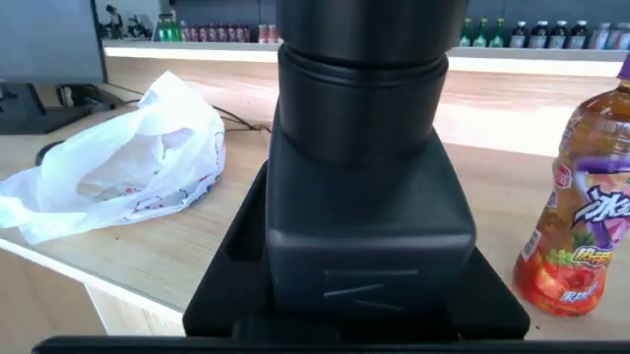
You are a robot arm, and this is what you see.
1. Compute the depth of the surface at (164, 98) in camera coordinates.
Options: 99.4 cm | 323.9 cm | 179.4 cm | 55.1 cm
55.1 cm
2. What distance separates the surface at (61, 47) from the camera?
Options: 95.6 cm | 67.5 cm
67.5 cm
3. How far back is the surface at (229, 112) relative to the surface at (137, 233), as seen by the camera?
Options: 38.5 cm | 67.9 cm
38.5 cm
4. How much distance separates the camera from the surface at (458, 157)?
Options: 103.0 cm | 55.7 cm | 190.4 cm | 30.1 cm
55.7 cm
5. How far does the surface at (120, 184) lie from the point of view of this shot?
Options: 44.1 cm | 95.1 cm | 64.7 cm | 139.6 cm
44.1 cm
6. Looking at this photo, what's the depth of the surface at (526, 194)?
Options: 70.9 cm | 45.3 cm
45.3 cm
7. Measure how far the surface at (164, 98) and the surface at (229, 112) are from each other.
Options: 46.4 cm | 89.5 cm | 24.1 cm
24.1 cm
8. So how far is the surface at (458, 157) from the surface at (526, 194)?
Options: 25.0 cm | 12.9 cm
12.9 cm
